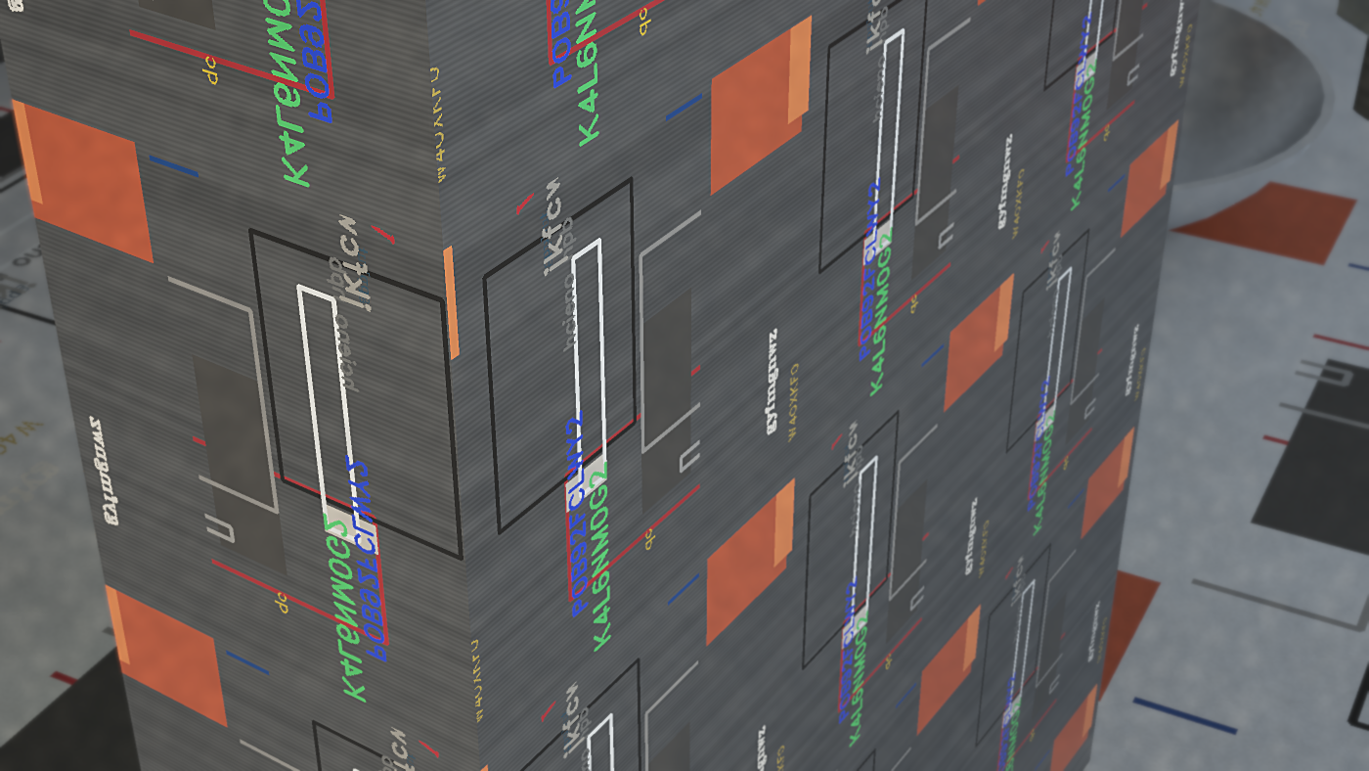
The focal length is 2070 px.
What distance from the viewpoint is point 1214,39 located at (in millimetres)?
653

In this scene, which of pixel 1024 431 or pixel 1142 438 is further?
pixel 1142 438

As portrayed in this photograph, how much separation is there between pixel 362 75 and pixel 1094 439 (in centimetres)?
20.8

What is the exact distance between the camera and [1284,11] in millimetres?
744

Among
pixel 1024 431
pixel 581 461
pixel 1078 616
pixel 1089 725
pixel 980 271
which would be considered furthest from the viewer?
pixel 1089 725

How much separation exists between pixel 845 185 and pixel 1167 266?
0.368m

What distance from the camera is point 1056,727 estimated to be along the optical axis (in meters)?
0.390

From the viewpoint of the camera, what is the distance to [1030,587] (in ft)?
1.144

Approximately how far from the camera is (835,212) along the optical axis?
241 millimetres

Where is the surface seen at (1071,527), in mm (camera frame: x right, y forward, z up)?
(67, 358, -25)

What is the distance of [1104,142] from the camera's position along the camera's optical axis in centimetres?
31.2

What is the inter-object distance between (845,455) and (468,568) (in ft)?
0.262

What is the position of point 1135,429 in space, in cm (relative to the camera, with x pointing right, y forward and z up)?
(8.1, 37.3, -0.8)

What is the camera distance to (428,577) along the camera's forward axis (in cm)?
20.1

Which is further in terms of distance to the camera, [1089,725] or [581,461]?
[1089,725]

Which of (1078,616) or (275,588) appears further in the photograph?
(1078,616)

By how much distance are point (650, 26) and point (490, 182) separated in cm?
2.5

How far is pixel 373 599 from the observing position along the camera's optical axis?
0.682ft

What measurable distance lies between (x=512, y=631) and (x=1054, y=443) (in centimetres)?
15.1

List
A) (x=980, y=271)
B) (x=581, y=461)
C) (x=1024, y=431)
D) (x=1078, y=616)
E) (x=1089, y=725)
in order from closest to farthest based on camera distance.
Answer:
(x=581, y=461) → (x=980, y=271) → (x=1024, y=431) → (x=1078, y=616) → (x=1089, y=725)

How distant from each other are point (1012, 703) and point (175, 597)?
0.177m

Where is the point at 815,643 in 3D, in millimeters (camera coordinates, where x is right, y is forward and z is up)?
(17, 276, -34)

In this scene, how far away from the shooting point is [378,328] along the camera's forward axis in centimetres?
18.8
